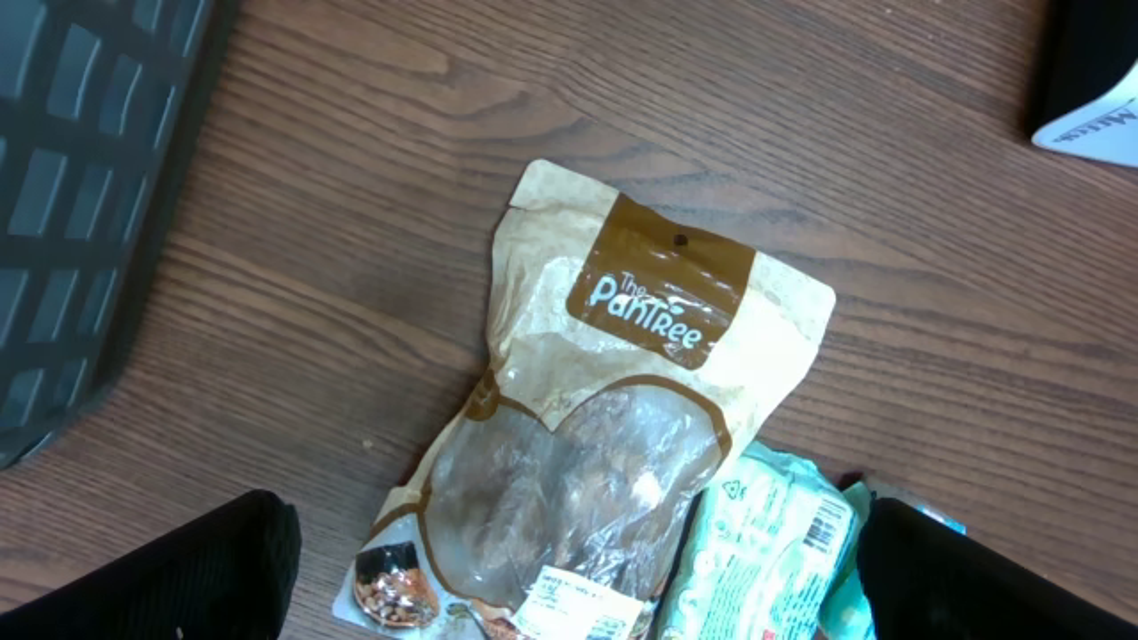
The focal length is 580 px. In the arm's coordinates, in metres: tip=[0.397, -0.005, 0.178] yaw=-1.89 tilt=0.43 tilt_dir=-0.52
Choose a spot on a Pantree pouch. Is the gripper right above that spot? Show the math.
Pantree pouch: at (658, 326)
Where the gripper would land: (535, 389)
Offset right in the picture ~ 0.054 m
Offset up in the picture ~ 0.026 m
Picture right, in the arm's axes = (cos(yaw), sin(yaw)) = (cos(-1.89), sin(-1.89)) = (-0.314, -0.949)
Picture up, in the arm's axes = (-sin(yaw), cos(yaw)) = (0.949, -0.314)
Move = offset right * picture right + offset up * picture up = 0.054 * (-0.314, -0.949) + 0.026 * (0.949, -0.314) = (0.008, -0.059) m
New position = tip + move = (0.397, -0.005) + (0.008, -0.059) = (0.405, -0.064) m
Distance to move = sqrt(0.008**2 + (-0.059)**2) = 0.060 m
Lined up (within 0.02 m)? 0.060 >= 0.02, so no
